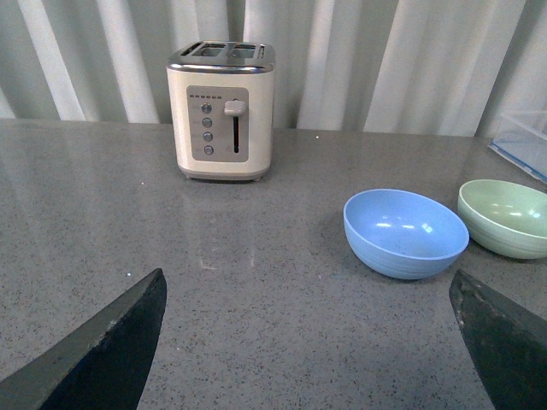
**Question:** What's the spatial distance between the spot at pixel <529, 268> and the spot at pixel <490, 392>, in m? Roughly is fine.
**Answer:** Approx. 0.40 m

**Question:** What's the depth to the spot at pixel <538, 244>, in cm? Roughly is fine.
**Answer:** Approx. 36 cm

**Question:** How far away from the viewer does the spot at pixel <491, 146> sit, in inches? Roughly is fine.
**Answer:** Approx. 28 in

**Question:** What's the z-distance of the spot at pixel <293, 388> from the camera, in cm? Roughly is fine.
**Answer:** Approx. 26 cm

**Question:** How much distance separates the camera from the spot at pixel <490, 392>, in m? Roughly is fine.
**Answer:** Approx. 0.08 m

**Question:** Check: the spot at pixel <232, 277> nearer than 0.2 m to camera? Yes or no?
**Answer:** No

